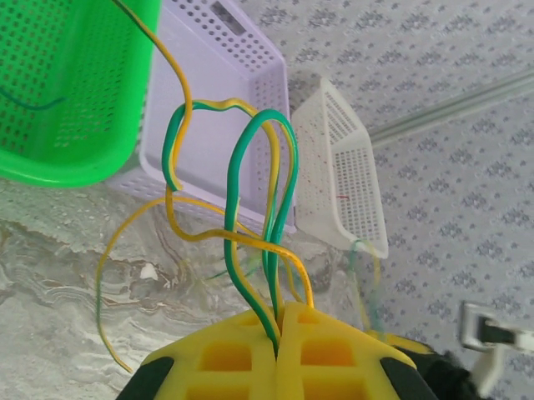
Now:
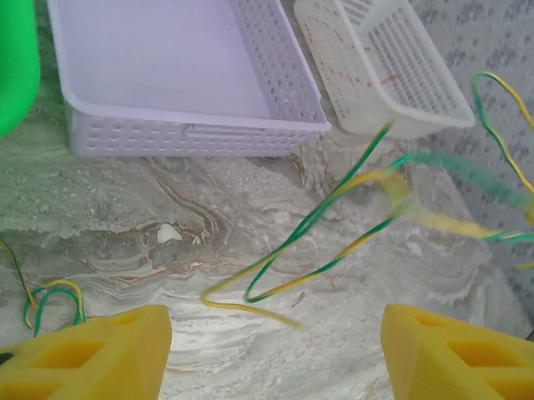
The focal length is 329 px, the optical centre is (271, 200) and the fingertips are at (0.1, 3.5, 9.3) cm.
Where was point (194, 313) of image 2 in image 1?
[147, 345]
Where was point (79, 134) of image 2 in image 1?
[124, 177]
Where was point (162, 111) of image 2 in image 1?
[189, 184]
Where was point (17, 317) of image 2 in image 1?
[18, 309]
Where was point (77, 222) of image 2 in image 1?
[87, 241]
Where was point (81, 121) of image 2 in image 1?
[135, 172]
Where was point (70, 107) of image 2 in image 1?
[138, 164]
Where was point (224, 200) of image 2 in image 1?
[197, 257]
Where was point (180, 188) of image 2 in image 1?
[169, 237]
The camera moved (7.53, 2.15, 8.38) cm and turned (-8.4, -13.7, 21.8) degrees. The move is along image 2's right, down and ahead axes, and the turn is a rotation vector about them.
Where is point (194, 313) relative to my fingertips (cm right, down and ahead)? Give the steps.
In image 1: (147, 345)
Lens distortion: small
With the camera's turn undone = (147, 345) rotated by (8.4, 13.7, -21.8) degrees = (281, 305)
Shift in x = 281 − 194 = 87 px
Pixels from centre = 281 − 271 = 10 px
Depth = (focal length × move right − pixels from centre × move ahead) ÷ shift = (329 × 7.53 − 10 × 8.38) ÷ 87 = (2477.37 − 83.8) ÷ 87 = 2393.57 ÷ 87 = 27.5 cm
Right of the camera = (x − centre x) × depth ÷ focal length = (194 − 271) × 27.5 ÷ 329 = -6.4 cm
Down from the camera = (y − centre y) × depth ÷ focal length = (313 − 200) × 27.5 ÷ 329 = 9.4 cm
Offset = (right, down, depth) − fingertips = (-6.4, 9.4, 27.5) − (0.1, 3.5, 9.3) = (-6.5, 5.9, 18.2) cm
Between the fingers? no
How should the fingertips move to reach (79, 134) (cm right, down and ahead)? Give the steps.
In image 1: (124, 177)
Lens distortion: small
With the camera's turn undone = (124, 177) rotated by (8.4, 13.7, -21.8) degrees = (201, 171)
Shift in x = 201 − 79 = 122 px
Pixels from centre = 201 − 271 = -70 px
Depth = (focal length × move right − pixels from centre × move ahead) ÷ shift = (329 × 7.53 − (-70) × 8.38) ÷ 122 = (2477.37 − (-586.6)) ÷ 122 = 3063.97 ÷ 122 = 25.1 cm
Right of the camera ≈ -14.8 cm
Down from the camera ≈ -5.1 cm
Offset = (right, down, depth) − fingertips = (-14.8, -5.1, 25.1) − (0.1, 3.5, 9.3) = (-14.9, -8.6, 15.8) cm
Between the fingers? no
